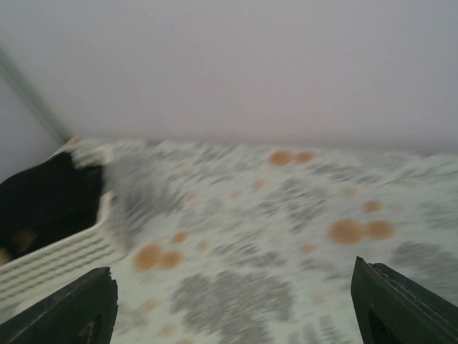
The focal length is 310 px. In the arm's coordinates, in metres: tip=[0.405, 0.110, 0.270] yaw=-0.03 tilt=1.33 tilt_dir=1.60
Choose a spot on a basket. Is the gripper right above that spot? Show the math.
Basket: at (41, 271)
Where the gripper would land: below the picture
Error right in the picture ≈ -0.350 m
Error up in the picture ≈ 0.189 m
Picture right, in the arm's axes = (cos(yaw), sin(yaw)) = (cos(-0.03), sin(-0.03)) = (1.000, -0.030)
Picture up, in the arm's axes = (-sin(yaw), cos(yaw)) = (0.030, 1.000)
Move = error right × picture right + error up × picture up = -0.350 × (1.000, -0.030) + 0.189 × (0.030, 1.000) = (-0.344, 0.200) m
Target = tip + move = (0.405, 0.110) + (-0.344, 0.200) = (0.061, 0.310) m
Length of the move = √((-0.344)² + 0.200²) = 0.398 m
Lined up (within 0.02 m)? 0.398 ≥ 0.02, so no
